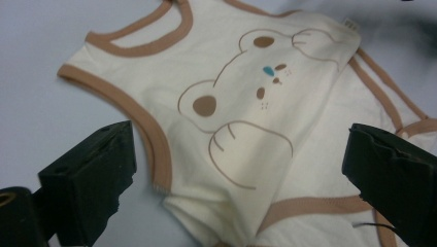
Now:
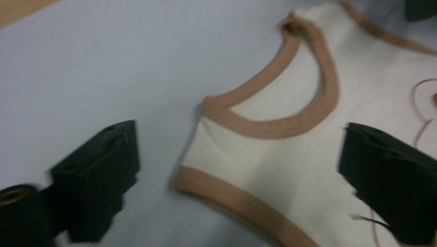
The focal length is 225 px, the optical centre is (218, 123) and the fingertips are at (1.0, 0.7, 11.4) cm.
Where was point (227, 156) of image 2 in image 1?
[98, 62]
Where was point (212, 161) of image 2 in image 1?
[86, 63]
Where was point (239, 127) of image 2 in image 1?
[111, 49]
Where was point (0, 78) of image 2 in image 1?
out of view
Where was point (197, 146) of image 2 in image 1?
[78, 55]
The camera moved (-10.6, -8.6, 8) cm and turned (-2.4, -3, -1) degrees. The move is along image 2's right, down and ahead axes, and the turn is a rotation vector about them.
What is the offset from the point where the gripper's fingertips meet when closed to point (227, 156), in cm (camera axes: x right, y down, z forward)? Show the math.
In image 1: (98, 62)
Lens distortion: small
Corrected for the turn = (98, 62) rotated by (2.4, 3, 1) degrees = (113, 52)
Disparity in x = 113 - 227 = -114 px
Pixels from centre = 113 - 218 = -105 px
Depth = (focal length × move right - pixels from centre × move ahead) / disparity = (225 × (-10.6) - (-105) × 8) / (-114) = (-2385 - (-840)) / (-114) = -1545 / (-114) = 13.6 cm
Right of the camera = (x - centre x) × depth / focal length = (227 - 218) × 13.6 / 225 = 0.5 cm
Down from the camera = (y - centre y) × depth / focal length = (156 - 123) × 13.6 / 225 = 2.0 cm
Offset = (right, down, depth) - fingertips = (0.5, 2.0, 13.6) - (1.0, 0.7, 11.4) = (-0.5, 1.3, 2.2) cm
Between the fingers? no
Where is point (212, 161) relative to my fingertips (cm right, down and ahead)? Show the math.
In image 1: (86, 63)
Lens distortion: small
Corrected for the turn = (86, 63) rotated by (2.4, 3, 1) degrees = (101, 52)
Disparity in x = 101 - 212 = -111 px
Pixels from centre = 101 - 218 = -117 px
Depth = (focal length × move right - pixels from centre × move ahead) / disparity = (225 × (-10.6) - (-117) × 8) / (-111) = (-2385 - (-936)) / (-111) = -1449 / (-111) = 13.1 cm
Right of the camera = (x - centre x) × depth / focal length = (212 - 218) × 13.1 / 225 = -0.3 cm
Down from the camera = (y - centre y) × depth / focal length = (161 - 123) × 13.1 / 225 = 2.2 cm
Offset = (right, down, depth) - fingertips = (-0.3, 2.2, 13.1) - (1.0, 0.7, 11.4) = (-1.3, 1.5, 1.7) cm
Between the fingers? no
